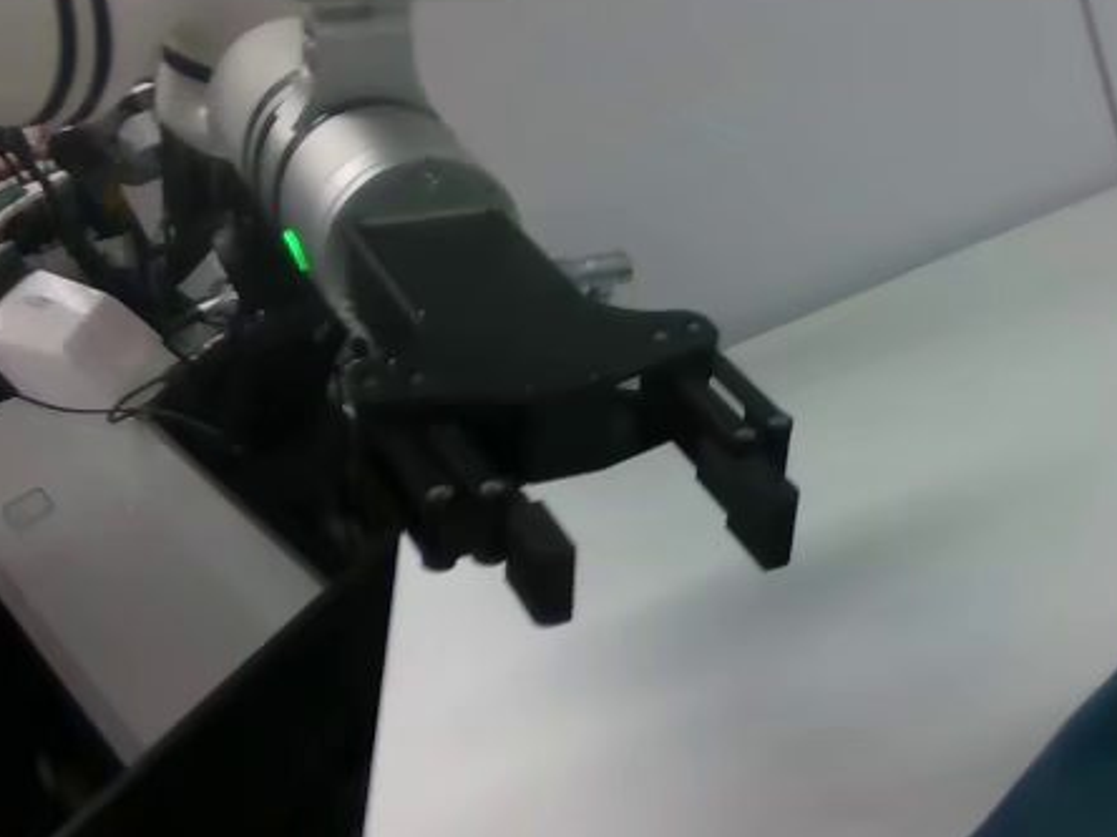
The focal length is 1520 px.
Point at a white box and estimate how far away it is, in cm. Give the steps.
Location: (56, 335)
Edges: (15, 290), (120, 395)
Apparent size = √((120 − 15)² + (395 − 290)²) = 148 px
Physical size ≈ 16.1 cm
Distance = focal length × physical size / apparent size = 1520 × 16.1 / 148 = 165.4 cm
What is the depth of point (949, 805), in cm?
39.2
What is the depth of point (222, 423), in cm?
171.5
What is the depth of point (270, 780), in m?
0.691
